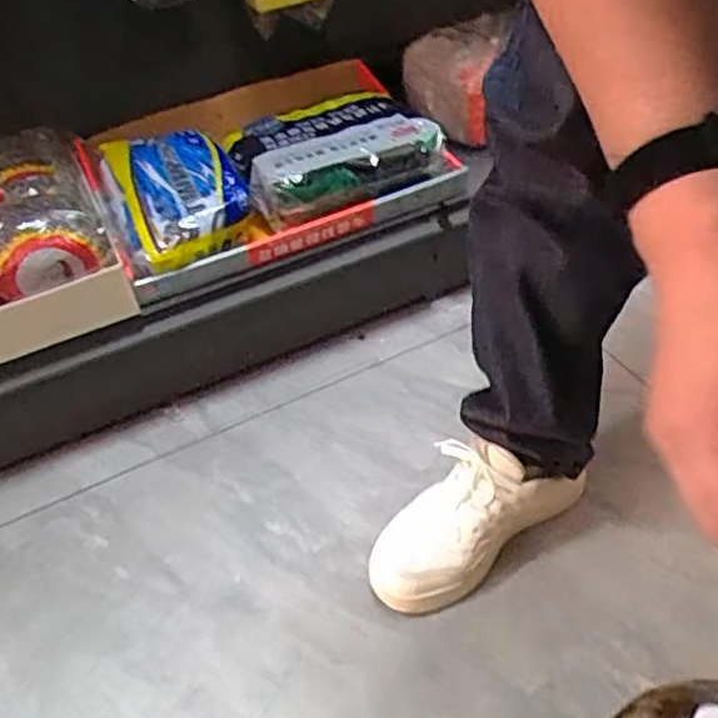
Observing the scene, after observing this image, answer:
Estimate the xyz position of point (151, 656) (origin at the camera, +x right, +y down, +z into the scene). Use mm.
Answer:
(-192, 275, 671)

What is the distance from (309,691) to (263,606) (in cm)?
9.3

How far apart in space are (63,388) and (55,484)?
0.12 m

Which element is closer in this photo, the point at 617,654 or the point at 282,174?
the point at 617,654

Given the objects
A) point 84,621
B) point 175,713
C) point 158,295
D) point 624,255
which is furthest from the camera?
point 158,295

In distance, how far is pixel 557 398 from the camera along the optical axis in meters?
0.59

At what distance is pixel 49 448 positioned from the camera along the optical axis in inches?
32.82

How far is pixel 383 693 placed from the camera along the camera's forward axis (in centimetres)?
63.8

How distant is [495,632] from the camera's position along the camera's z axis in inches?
26.38

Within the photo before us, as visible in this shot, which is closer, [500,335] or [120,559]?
[500,335]

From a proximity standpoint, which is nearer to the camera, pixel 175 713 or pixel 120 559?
pixel 175 713

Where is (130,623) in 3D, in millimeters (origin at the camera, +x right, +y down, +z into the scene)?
(-220, 254, 696)

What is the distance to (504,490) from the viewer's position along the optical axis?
0.66 m

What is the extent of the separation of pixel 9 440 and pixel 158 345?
7.52 inches

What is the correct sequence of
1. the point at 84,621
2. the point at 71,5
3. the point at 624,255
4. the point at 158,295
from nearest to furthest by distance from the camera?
1. the point at 624,255
2. the point at 84,621
3. the point at 158,295
4. the point at 71,5

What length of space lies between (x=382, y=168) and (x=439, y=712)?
0.57 m

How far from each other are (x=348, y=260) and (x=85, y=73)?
48.9cm

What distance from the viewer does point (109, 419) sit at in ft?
2.81

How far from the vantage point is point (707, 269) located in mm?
292

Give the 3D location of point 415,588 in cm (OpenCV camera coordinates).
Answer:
(5.2, 20.8, 65.9)

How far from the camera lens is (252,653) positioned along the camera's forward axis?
2.195 ft

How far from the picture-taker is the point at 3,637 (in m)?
0.69

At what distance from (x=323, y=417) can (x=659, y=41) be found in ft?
2.03
